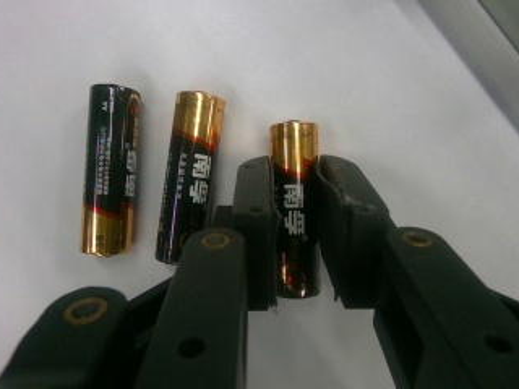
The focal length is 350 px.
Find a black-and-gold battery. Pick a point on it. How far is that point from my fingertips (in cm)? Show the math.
Where the fingertips would meet: at (296, 214), depth ~ 11.2 cm
Black-and-gold battery: at (294, 133), depth ~ 9.0 cm
Forward = object depth - fingertip depth = 9.0 - 11.2 = -2.2 cm
Right of the fingertips ~ -0.2 cm
Down from the fingertips ~ -2.2 cm
Straight-line distance = sqrt(forward**2 + right**2 + down**2) = sqrt((-2.2)**2 + (-0.2)**2 + (-2.2)**2) = 3.1 cm
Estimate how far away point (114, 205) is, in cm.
10.1
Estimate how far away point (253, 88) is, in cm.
11.0
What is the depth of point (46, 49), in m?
0.113
